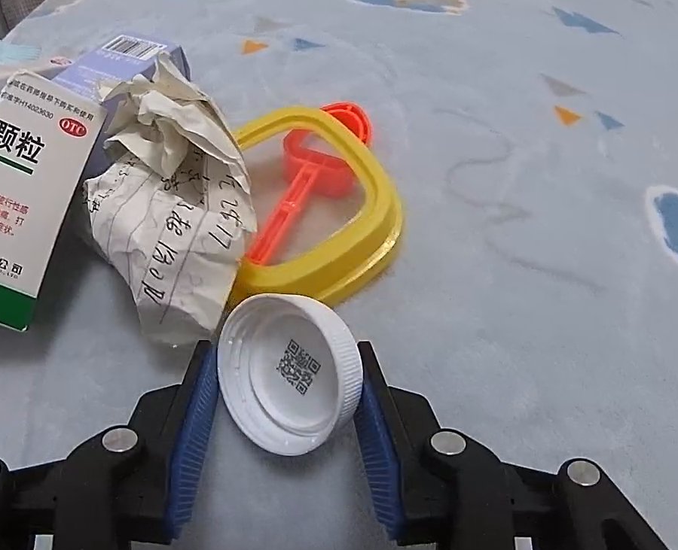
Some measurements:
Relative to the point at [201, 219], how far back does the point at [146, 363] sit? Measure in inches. 1.1
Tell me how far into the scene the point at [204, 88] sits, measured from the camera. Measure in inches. 8.3
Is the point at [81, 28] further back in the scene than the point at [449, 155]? Yes
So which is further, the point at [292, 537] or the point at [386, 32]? point at [386, 32]
